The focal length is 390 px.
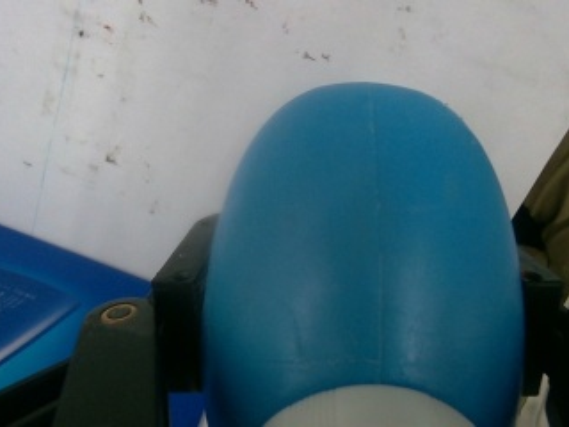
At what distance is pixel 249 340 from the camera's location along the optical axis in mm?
67

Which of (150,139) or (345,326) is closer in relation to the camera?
(345,326)

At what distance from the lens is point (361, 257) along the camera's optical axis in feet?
0.220

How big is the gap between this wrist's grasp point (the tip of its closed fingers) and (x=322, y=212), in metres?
0.043

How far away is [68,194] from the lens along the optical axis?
0.269 m

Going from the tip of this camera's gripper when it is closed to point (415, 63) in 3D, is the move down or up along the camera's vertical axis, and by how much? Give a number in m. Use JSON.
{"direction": "up", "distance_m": 0.096}

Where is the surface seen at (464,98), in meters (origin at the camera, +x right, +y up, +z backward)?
(0.109, 0.069, -0.227)

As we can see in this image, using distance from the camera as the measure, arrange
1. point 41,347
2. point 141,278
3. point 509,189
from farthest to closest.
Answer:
point 141,278 → point 509,189 → point 41,347

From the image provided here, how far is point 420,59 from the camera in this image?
0.223 meters

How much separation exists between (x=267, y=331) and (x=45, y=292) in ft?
0.720

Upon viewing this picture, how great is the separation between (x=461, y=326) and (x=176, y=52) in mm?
227

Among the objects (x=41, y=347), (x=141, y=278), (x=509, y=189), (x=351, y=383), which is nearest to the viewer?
(x=351, y=383)

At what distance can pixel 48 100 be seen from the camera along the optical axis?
0.823 feet

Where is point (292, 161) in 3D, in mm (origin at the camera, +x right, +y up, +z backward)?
(2, 10, -77)

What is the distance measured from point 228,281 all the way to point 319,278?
0.018 metres

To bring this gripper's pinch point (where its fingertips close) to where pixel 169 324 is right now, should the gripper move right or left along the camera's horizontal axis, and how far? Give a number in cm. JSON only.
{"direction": "left", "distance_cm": 3.7}

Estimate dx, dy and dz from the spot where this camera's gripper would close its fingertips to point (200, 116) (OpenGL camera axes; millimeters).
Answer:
(-67, 69, -132)

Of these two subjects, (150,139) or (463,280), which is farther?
(150,139)

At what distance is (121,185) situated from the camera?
10.36 inches

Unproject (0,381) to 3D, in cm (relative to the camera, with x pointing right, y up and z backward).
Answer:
(-12.6, -7.5, -17.5)

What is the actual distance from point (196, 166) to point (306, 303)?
204 mm

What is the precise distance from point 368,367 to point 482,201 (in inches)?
1.58

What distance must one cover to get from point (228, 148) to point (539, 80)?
0.192 metres

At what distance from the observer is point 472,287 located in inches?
2.62

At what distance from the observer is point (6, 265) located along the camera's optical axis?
243 millimetres

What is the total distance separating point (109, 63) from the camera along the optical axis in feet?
0.788
